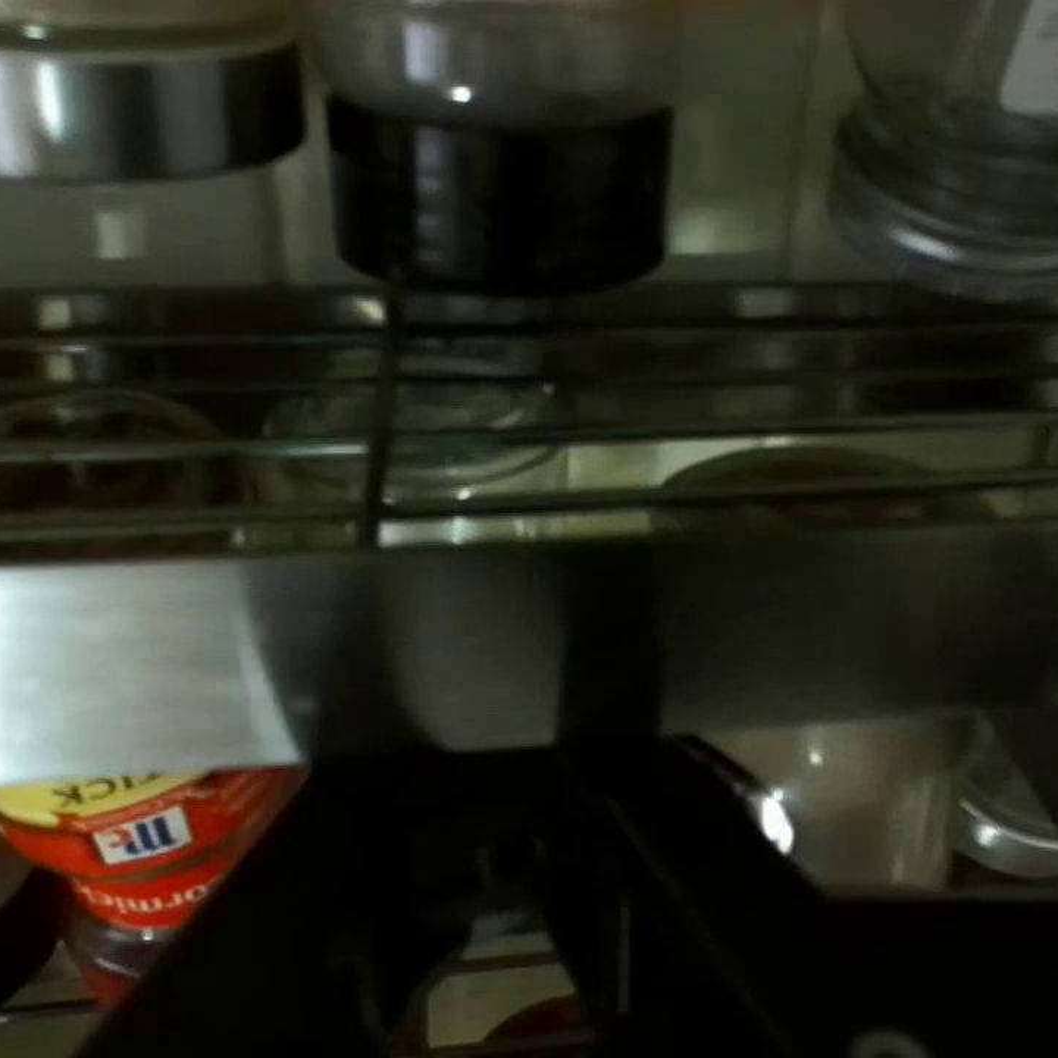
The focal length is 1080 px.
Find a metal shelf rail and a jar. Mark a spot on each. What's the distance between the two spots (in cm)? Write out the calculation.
Metal shelf rail: at (254, 622), depth ≈ 10.0 cm
Jar: at (503, 97), depth ≈ 11.6 cm
Gap across the image ≈ 5.9 cm
Depth gap = 11.6 - 10.0 = 1.6 cm
Straight-line distance = √(gap across the image² + depth gap²) = √(5.9² + 1.6²) = 6.1 cm
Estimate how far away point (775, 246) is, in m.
0.179
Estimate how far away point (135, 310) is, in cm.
16.4
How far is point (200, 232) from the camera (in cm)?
16.2
